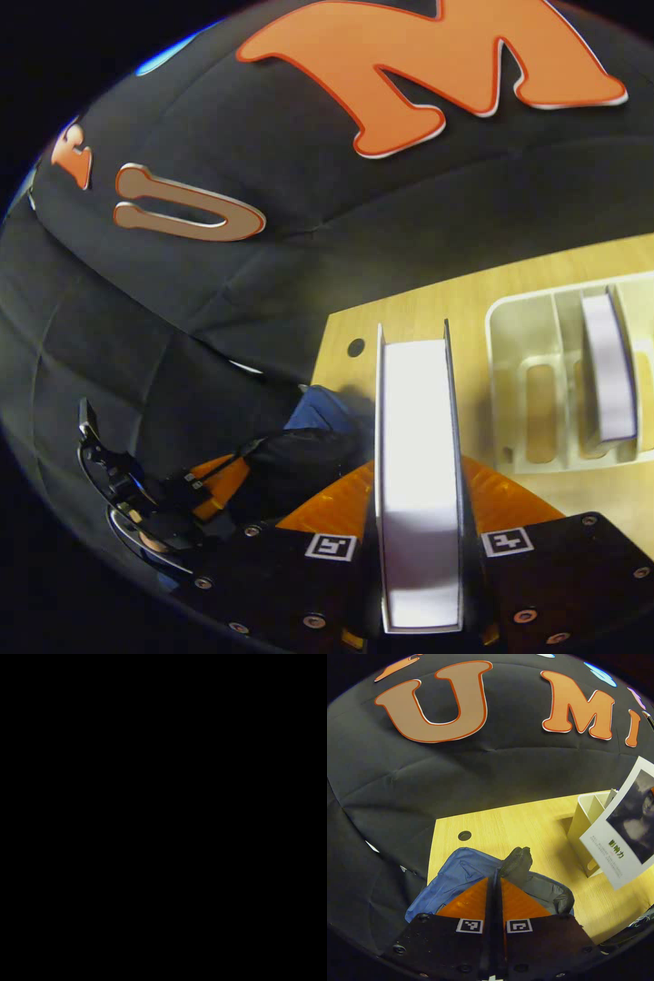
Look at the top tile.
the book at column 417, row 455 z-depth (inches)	4.4
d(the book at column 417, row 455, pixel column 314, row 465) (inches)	12.7
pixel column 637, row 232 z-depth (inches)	10.2
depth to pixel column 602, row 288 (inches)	8.2
